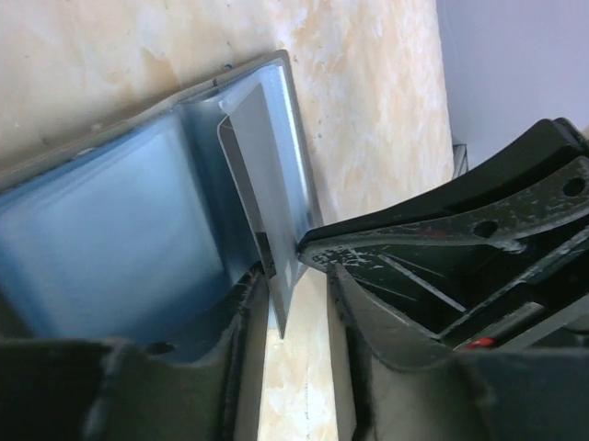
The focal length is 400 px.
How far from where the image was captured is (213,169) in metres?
0.128

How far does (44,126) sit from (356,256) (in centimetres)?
12.9

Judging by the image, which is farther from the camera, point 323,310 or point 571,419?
point 323,310

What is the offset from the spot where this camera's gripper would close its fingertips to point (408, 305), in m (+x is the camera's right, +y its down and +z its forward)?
(0.055, 0.022, 0.045)

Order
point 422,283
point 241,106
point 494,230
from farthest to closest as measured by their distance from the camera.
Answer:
1. point 422,283
2. point 494,230
3. point 241,106

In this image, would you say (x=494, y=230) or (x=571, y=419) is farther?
(x=494, y=230)

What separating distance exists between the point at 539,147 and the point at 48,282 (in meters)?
0.175

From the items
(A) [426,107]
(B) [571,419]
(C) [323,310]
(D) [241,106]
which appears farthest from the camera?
(A) [426,107]

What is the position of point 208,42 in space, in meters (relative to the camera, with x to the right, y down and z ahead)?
(-0.032, -0.066, 0.146)

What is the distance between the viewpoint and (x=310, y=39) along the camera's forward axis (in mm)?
210

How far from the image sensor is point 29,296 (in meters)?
0.079

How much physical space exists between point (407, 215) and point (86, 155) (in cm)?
13.0

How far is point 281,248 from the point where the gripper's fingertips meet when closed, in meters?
0.013

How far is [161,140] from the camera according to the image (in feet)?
0.357

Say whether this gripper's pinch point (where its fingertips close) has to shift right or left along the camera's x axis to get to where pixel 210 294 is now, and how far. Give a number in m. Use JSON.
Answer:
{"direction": "left", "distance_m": 0.028}

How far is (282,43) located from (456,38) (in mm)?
430

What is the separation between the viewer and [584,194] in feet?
0.448

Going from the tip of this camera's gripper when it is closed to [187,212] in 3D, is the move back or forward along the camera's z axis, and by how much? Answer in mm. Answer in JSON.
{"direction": "back", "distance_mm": 31}

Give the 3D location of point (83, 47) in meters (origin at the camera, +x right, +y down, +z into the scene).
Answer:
(-0.057, -0.047, 0.106)

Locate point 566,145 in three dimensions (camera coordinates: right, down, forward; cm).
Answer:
(10.5, -2.9, 15.2)

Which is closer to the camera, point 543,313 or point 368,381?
point 368,381

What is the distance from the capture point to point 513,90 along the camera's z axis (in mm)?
533

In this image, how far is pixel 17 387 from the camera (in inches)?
1.23

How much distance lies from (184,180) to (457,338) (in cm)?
14.3

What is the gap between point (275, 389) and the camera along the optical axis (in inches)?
7.45

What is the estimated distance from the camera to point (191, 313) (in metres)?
0.121
